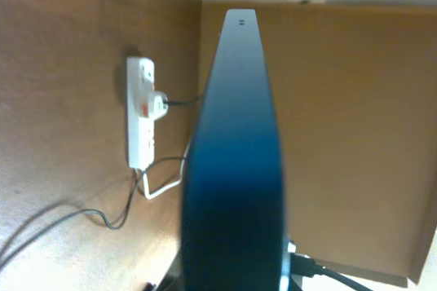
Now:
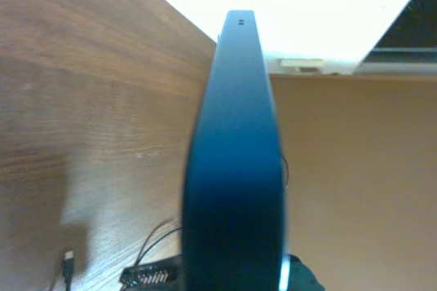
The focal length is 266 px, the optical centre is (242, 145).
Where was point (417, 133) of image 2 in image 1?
[395, 78]
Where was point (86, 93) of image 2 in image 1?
out of view
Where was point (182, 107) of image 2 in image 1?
[62, 32]
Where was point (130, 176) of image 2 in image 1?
out of view
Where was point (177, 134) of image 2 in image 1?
[57, 76]
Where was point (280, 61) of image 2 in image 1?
out of view
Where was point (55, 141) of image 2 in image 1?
out of view
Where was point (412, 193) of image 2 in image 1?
[382, 147]
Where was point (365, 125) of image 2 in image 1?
[337, 68]
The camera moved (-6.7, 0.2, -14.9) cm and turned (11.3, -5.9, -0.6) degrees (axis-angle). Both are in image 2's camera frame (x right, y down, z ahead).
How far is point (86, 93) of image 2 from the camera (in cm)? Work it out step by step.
In image 1: out of view, so can't triangulate
Estimated depth ≈ 29.7 cm
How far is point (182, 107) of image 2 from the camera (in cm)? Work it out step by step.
In image 1: (62, 32)
Lens distortion: small
With the camera's turn undone = (62, 32) rotated by (-11.3, 5.9, 0.6) degrees = (109, 93)
Shift in x = 109 - 182 = -73 px
Pixels from centre = 109 - 242 = -133 px
Depth = (focal length · move right - pixels from centre · move ahead) / shift = (266 · (-6.7) - (-133) · (-14.9)) / (-73) = (-1782.2 - 1981.7) / (-73) = -3763.9 / (-73) = 51.6 cm
